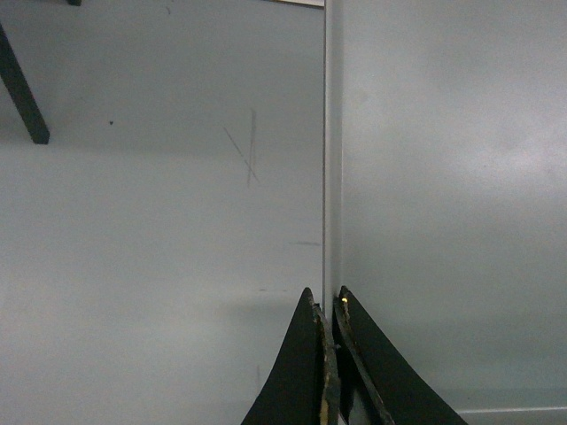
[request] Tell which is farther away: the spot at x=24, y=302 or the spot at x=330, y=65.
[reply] The spot at x=24, y=302.
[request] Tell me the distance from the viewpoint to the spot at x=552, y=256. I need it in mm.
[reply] 119 mm.
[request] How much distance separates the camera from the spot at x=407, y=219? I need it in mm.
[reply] 115 mm.
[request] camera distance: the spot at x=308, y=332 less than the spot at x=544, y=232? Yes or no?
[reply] Yes.
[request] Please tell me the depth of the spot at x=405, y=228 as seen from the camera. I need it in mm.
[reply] 115 mm.
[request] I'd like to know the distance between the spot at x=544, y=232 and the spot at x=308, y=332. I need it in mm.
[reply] 94 mm.
